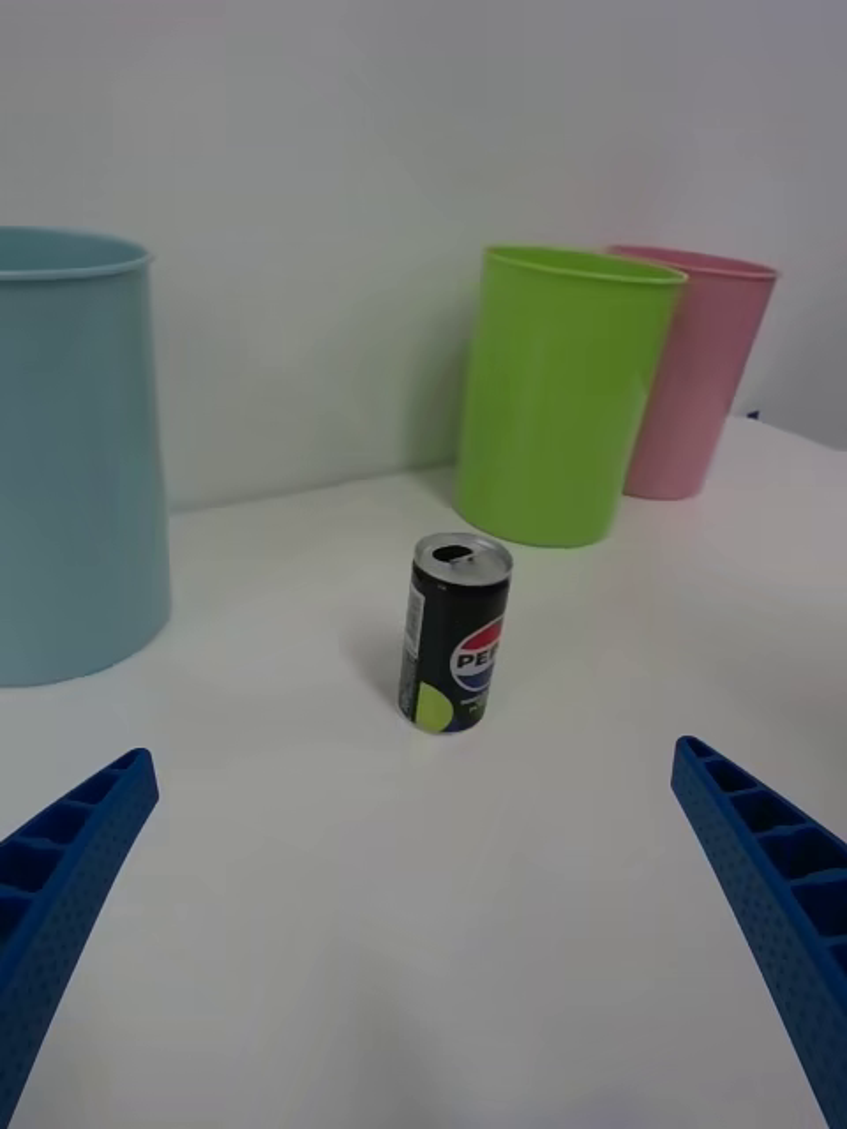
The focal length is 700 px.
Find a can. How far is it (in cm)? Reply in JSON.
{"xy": [457, 597], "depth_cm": 34.6}
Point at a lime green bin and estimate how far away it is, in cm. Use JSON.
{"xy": [560, 378], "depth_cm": 52.6}
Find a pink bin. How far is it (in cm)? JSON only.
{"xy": [713, 330], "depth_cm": 62.1}
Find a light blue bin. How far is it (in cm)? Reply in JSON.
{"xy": [83, 531], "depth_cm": 35.9}
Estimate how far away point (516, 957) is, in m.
0.276
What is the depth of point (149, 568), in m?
0.413
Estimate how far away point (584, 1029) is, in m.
0.253
